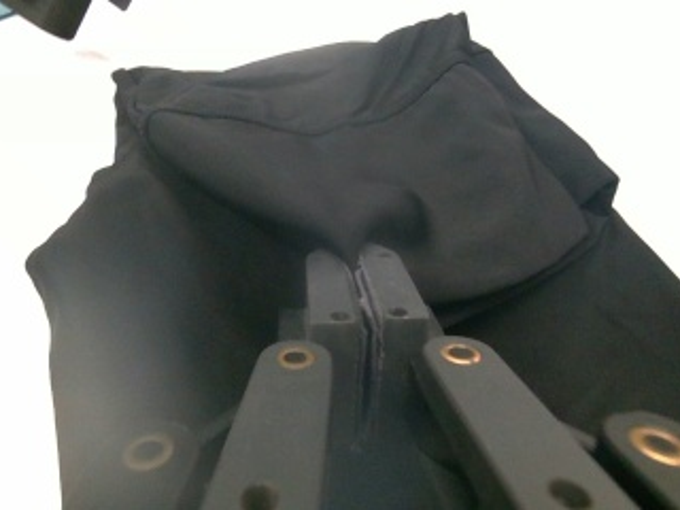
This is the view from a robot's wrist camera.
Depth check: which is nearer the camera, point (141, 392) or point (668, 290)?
Point (141, 392)

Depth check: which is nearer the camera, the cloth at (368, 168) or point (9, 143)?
The cloth at (368, 168)

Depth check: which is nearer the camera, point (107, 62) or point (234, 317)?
Point (234, 317)

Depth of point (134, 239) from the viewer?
163 millimetres

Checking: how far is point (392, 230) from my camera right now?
155 millimetres

